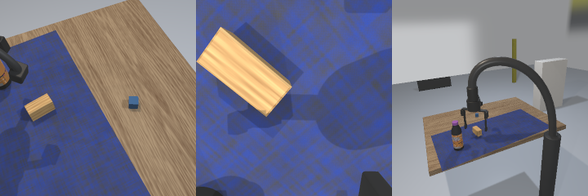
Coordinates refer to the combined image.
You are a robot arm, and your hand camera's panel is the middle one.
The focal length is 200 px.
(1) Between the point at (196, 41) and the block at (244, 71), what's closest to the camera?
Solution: the block at (244, 71)
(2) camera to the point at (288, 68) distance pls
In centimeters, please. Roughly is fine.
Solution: ~18 cm
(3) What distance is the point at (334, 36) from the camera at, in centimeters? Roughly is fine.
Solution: ~17 cm
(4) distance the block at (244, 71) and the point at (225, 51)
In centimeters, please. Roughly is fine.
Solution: ~2 cm
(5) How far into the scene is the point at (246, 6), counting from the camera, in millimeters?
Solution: ~163 mm
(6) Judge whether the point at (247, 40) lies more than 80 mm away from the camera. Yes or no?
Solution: yes
